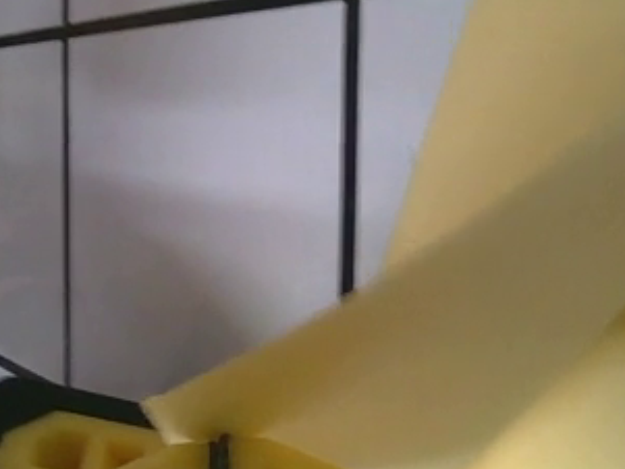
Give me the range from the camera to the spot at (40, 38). ~22.0 cm
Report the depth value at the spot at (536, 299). ~11.7 cm
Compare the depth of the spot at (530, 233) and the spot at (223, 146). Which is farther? the spot at (223, 146)
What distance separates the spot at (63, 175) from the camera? ~21.7 cm
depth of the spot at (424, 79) ~13.5 cm
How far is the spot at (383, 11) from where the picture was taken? ~13.9 cm
